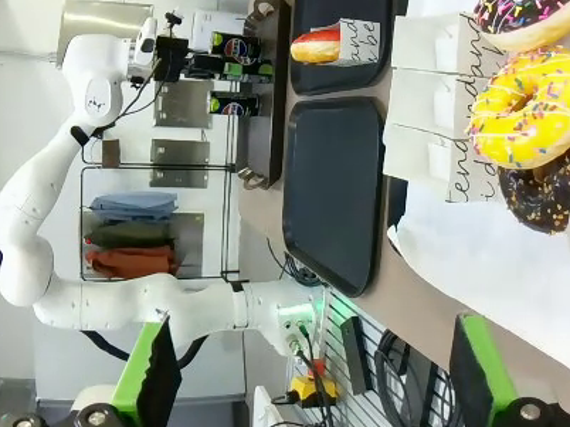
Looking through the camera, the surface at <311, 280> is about 1.2 m away.
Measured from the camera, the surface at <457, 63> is 0.4 m away.
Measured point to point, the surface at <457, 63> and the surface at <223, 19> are 4.5 m apart.
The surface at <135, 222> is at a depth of 4.7 m.
